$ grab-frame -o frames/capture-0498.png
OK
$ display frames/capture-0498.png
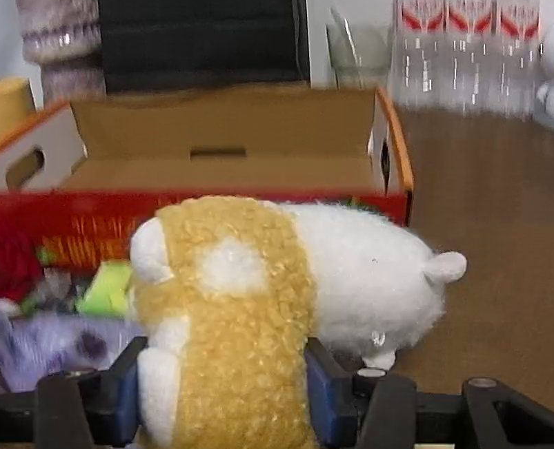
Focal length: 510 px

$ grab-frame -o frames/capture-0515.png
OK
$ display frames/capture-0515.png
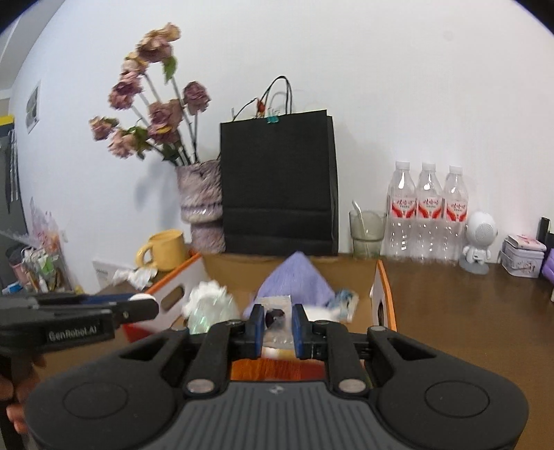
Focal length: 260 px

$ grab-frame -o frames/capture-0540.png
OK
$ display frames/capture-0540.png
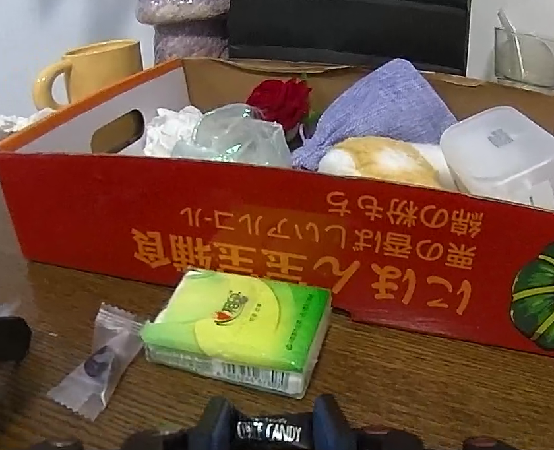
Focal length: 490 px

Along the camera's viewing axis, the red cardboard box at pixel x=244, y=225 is 8.0 in out.
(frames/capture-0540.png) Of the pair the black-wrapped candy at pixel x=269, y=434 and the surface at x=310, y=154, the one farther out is the surface at x=310, y=154.
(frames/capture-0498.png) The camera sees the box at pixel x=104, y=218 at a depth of 12.2 in.
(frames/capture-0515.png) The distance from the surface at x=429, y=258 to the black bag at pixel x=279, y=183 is 15.2 in.
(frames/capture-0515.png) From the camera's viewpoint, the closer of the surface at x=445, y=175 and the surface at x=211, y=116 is the surface at x=445, y=175.
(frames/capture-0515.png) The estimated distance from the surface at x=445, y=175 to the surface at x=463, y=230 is 5.2 in.
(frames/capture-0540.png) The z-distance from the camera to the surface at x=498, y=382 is 7.1 in.
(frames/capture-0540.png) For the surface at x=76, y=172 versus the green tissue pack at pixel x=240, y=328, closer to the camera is the green tissue pack at pixel x=240, y=328.
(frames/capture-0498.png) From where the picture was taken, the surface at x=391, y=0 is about 24.6 in away.
